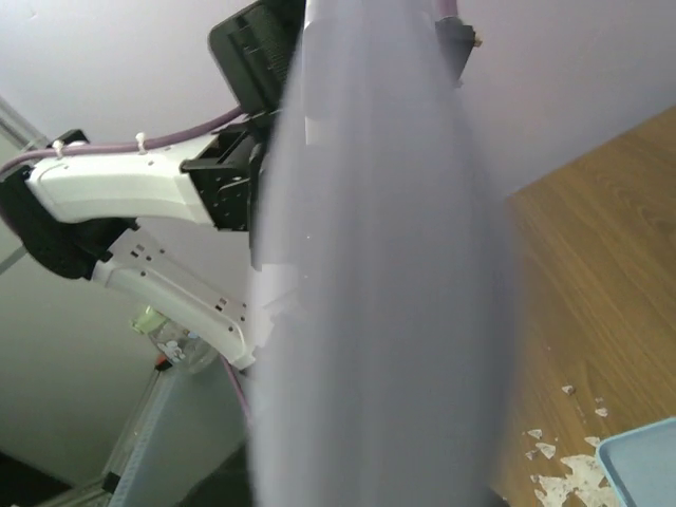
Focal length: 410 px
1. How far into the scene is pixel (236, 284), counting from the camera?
Depth: 32.6 in.
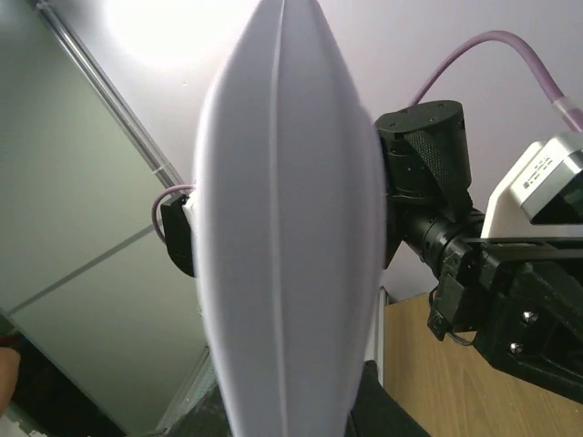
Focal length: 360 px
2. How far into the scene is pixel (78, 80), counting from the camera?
Depth: 30.6 in.
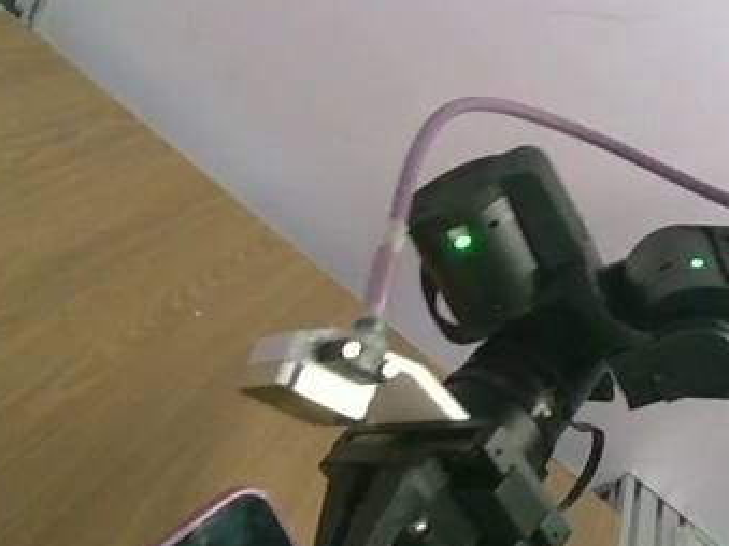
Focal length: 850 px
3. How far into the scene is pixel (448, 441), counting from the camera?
Depth: 12.8 in.
